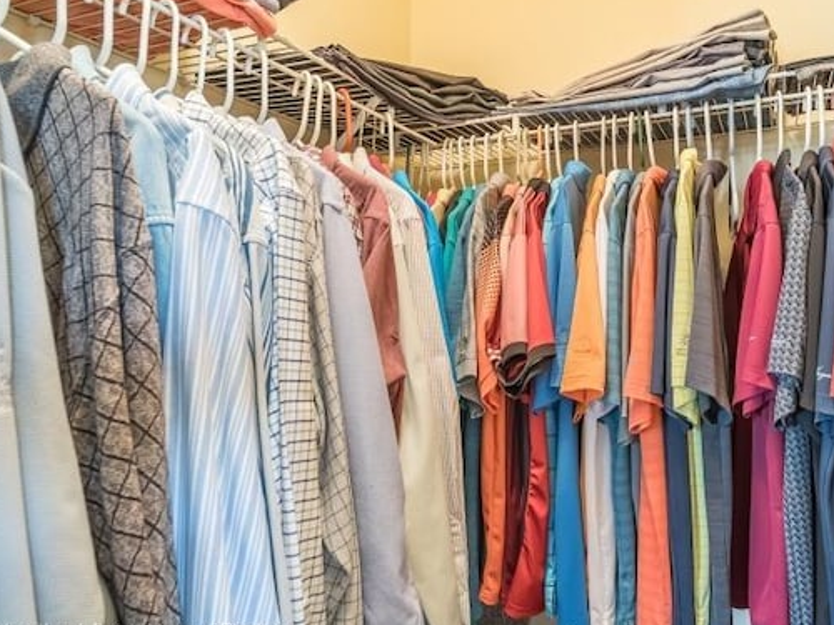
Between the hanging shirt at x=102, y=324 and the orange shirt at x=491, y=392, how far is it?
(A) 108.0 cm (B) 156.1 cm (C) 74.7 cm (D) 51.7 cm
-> C
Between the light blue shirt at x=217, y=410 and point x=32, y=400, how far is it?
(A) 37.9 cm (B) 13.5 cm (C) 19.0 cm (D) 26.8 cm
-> C
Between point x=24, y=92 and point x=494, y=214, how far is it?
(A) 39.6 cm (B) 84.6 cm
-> B
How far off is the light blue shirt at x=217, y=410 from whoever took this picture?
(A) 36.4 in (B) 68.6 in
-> A
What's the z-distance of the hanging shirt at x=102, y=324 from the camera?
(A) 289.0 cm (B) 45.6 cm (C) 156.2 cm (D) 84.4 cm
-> D
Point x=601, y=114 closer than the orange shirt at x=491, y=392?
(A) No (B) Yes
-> A
